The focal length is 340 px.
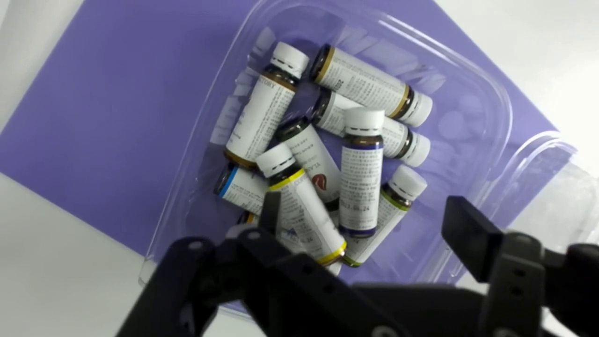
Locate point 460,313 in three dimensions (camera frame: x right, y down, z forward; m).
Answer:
(0.040, 0.036, 0.087)

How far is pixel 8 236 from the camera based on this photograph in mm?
236

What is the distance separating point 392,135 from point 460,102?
6.4 cm

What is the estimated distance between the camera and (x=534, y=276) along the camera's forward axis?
0.303 ft

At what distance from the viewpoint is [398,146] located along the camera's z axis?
22.4cm

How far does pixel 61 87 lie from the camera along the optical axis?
0.213m

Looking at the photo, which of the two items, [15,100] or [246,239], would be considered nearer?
[246,239]

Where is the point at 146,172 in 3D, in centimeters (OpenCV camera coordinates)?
(-10.5, 0.1, 23.2)

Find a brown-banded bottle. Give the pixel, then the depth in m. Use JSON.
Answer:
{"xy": [262, 117], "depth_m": 0.205}

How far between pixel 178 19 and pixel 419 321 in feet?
0.680

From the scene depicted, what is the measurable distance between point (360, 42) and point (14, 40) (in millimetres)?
210

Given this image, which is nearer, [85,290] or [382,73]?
[382,73]

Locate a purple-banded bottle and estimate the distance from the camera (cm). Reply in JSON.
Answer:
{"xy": [360, 186], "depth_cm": 20.4}

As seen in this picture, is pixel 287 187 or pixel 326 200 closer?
pixel 287 187

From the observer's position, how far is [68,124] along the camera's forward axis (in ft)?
0.720

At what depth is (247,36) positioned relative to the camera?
0.706 ft

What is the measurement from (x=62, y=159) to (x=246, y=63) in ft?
0.445

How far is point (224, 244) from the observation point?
12.2 cm

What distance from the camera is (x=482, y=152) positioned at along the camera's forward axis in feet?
0.837
